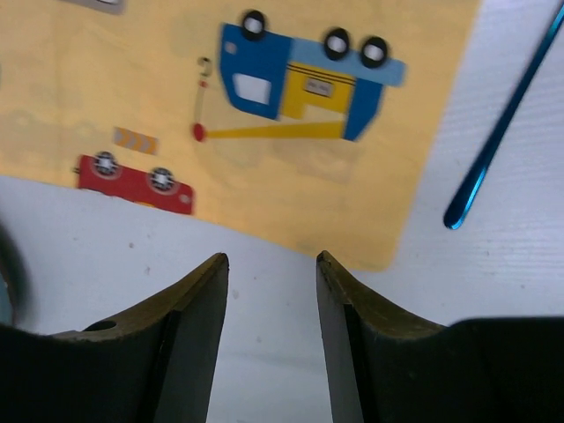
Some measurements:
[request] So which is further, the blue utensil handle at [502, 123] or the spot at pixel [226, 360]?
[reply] The spot at pixel [226, 360]
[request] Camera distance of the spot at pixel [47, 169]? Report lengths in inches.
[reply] ~12.5 inches
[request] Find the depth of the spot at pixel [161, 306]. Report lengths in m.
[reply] ~0.088 metres
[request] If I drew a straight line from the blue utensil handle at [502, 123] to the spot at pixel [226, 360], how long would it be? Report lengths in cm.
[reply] ~28.8 centimetres
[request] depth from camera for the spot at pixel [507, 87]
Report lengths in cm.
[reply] ~18.7 centimetres
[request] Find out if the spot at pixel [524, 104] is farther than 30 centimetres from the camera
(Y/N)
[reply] N
